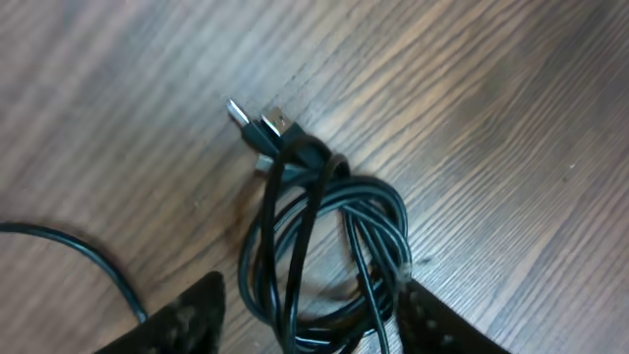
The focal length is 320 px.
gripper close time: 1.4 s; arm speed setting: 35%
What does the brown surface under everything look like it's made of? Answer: Wood, or a wood-look material
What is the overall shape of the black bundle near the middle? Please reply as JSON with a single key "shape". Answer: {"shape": "loop"}
Could you estimate how far pixel column 481, row 227 is from the camera? Answer: 20.3 cm
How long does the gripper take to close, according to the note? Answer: The gripper takes 1.4 s to close.
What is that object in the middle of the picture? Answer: It is a black cable with metal-tipped connectors.
What distance is the coil at column 310, row 329 from the camera at? Answer: 18.3 cm
